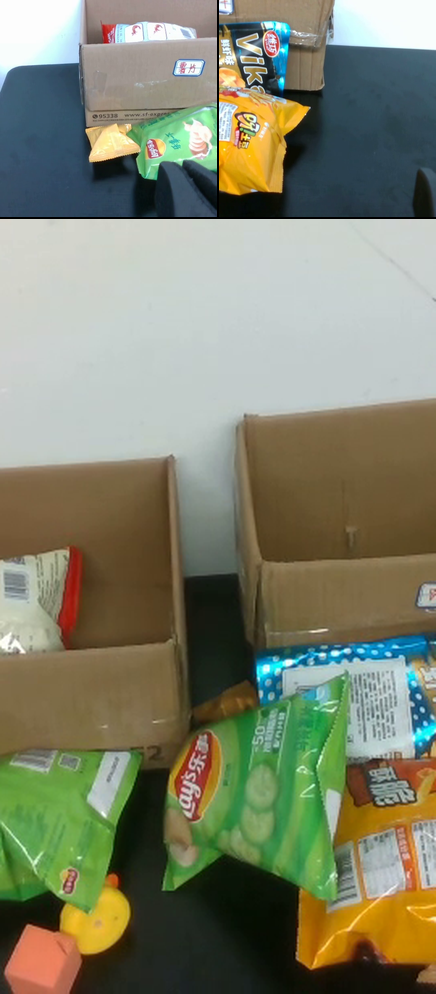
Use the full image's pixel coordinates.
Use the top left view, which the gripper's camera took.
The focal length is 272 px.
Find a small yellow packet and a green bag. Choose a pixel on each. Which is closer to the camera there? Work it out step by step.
Small yellow packet: pixel (111, 143), depth ~ 38.6 cm
Green bag: pixel (181, 144), depth ~ 33.4 cm
Depths: 33.4 < 38.6
Closer: green bag
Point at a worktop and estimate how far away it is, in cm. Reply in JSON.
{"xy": [36, 149], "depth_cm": 41.7}
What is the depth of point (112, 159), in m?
0.39
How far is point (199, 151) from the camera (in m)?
0.33
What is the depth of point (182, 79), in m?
0.37
